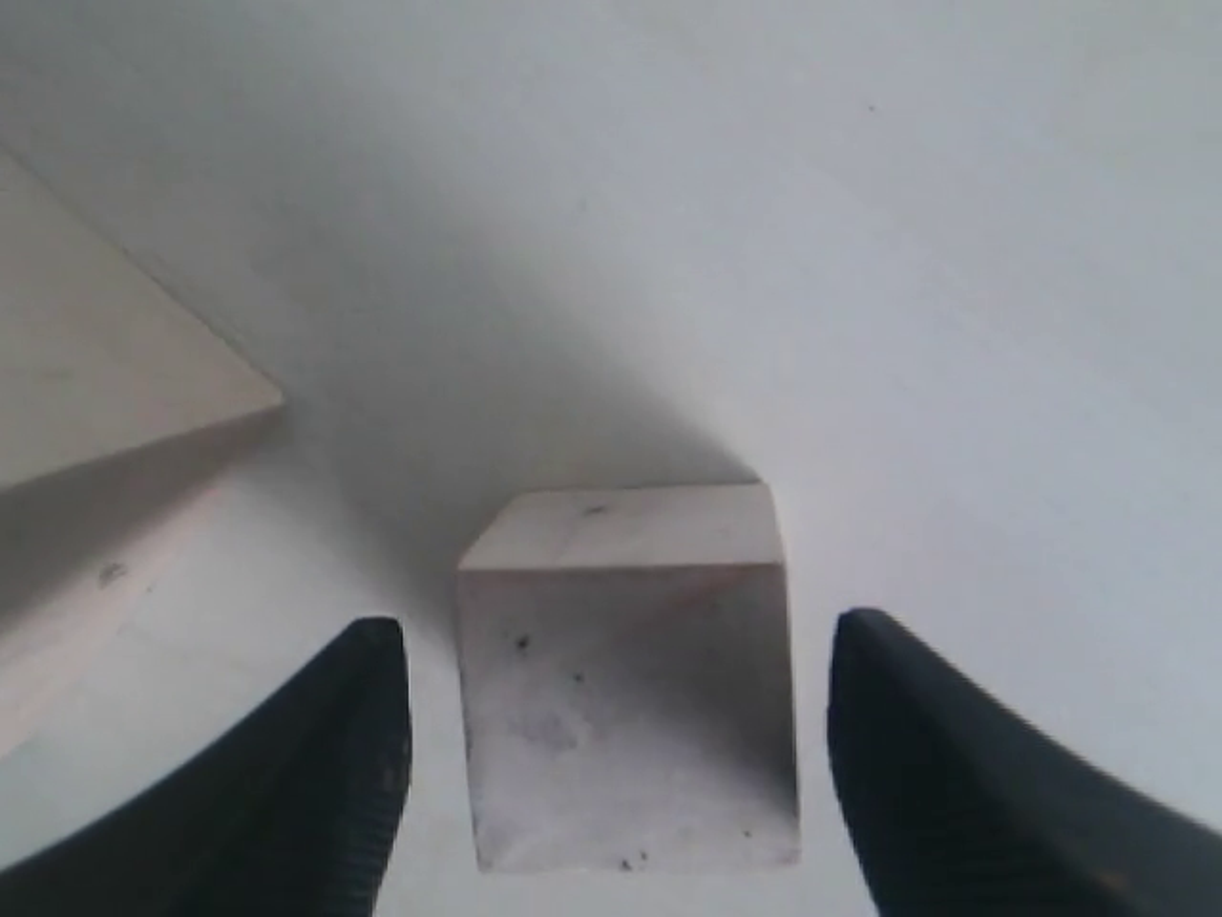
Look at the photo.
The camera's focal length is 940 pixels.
width of the large cube ... 4 cm
the large cube distance to camera ... 11 cm
